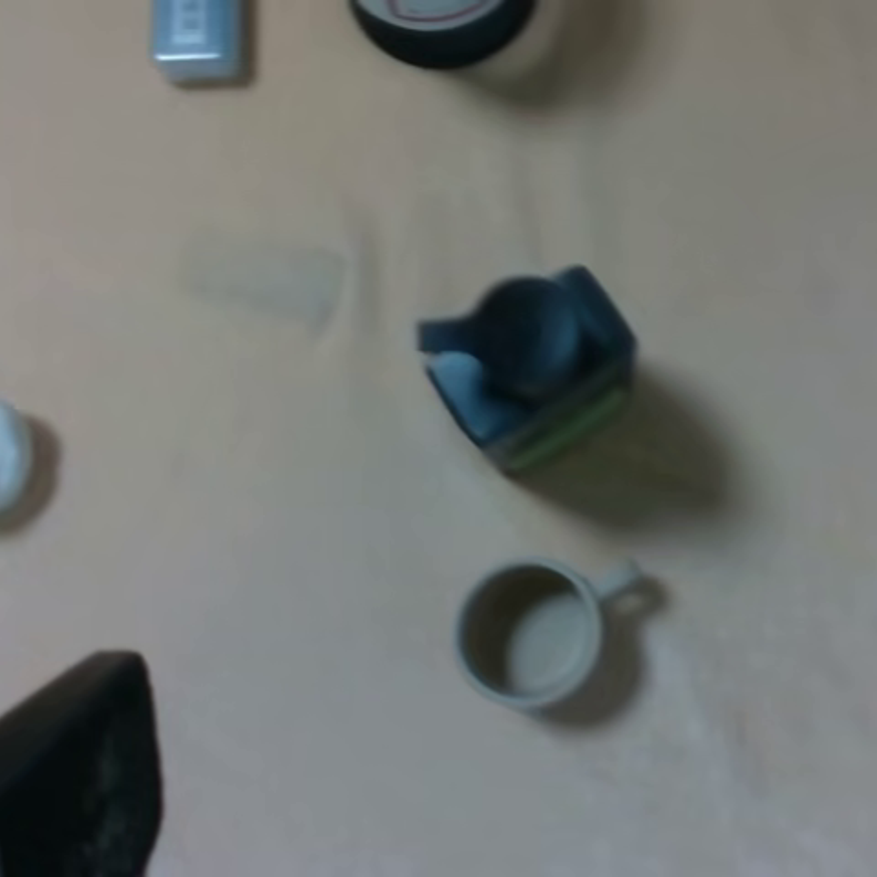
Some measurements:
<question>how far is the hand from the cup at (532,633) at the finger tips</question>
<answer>31.6 cm.</answer>
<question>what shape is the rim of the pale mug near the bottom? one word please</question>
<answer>round</answer>
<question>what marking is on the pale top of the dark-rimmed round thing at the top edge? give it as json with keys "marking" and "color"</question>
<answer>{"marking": "curved line", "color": "red"}</answer>
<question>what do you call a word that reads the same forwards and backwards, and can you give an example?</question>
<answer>it's called a palindrome, and "level" is one example.</answer>
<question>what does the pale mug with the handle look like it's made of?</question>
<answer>ceramic or hard plastic</answer>
